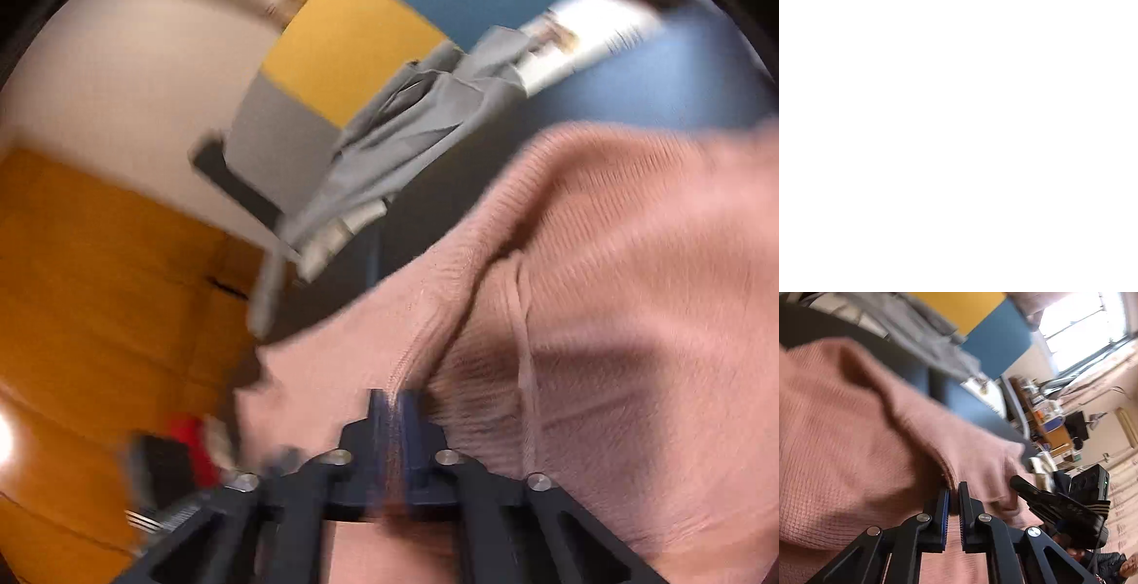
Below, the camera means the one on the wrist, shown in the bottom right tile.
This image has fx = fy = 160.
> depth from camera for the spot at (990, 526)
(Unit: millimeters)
65 mm
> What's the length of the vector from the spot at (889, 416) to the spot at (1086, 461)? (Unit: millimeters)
3060 mm
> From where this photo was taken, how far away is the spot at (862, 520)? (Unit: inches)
3.2 in
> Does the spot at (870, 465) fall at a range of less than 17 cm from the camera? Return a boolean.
true
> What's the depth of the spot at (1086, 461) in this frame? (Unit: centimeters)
211.6 cm
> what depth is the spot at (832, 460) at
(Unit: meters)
0.083 m
